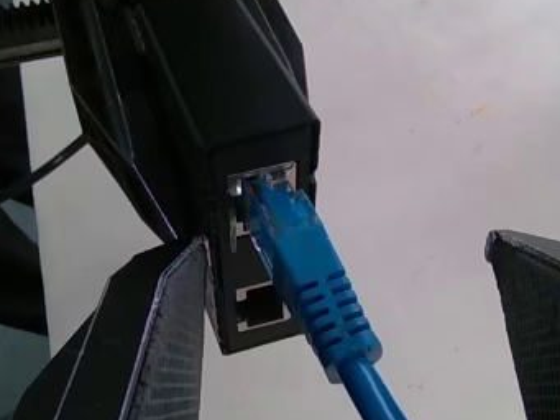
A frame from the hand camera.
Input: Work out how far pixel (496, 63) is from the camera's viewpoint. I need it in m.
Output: 0.316 m
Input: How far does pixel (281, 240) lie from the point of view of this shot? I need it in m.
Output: 0.101 m
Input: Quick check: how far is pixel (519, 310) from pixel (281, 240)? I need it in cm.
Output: 3.7 cm
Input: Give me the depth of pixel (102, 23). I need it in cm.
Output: 12.7 cm
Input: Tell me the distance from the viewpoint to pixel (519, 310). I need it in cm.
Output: 9.5 cm
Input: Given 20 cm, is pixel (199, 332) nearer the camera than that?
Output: yes
